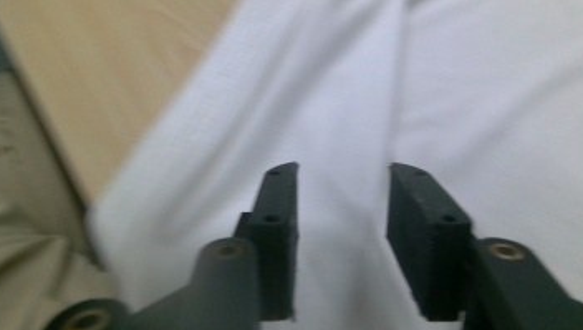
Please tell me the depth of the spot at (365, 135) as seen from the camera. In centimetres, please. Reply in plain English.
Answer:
Looking through the camera, the spot at (365, 135) is about 15.5 cm away.
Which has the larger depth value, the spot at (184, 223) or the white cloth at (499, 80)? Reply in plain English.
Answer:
Measured from the camera, the farther of the spot at (184, 223) and the white cloth at (499, 80) is the white cloth at (499, 80).
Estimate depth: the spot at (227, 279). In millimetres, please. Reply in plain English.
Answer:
The distance between the lens and the spot at (227, 279) is 62 mm.
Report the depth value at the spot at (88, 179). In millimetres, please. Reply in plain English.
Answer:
Along the camera's viewing axis, the spot at (88, 179) is 152 mm out.
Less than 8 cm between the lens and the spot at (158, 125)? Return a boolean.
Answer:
False
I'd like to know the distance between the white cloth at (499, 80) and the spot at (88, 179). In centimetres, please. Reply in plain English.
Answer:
A string stretched from the white cloth at (499, 80) to the spot at (88, 179) would measure 18.9 cm.
